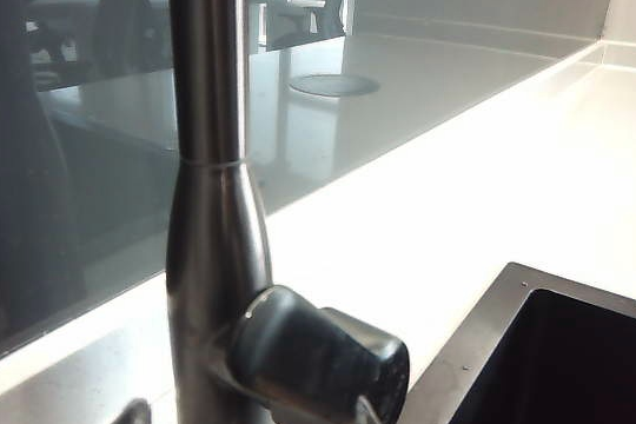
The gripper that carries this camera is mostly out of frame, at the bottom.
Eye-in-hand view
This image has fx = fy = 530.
* **the faucet located at (263, 358) distance (gripper tips):** 63mm
